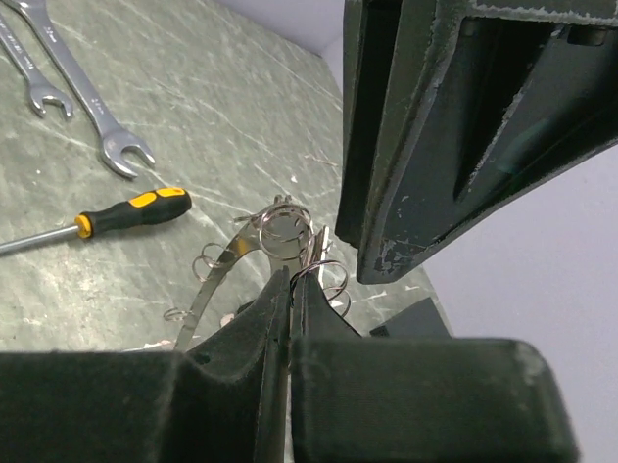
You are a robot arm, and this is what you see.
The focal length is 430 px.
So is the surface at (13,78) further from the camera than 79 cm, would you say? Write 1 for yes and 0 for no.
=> 0
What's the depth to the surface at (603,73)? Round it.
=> Approx. 10 cm
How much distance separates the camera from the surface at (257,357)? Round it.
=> Approx. 7 cm
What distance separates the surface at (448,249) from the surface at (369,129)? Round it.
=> Approx. 64 cm
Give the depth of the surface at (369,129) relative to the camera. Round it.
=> Approx. 13 cm
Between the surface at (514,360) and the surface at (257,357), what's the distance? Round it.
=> Approx. 5 cm
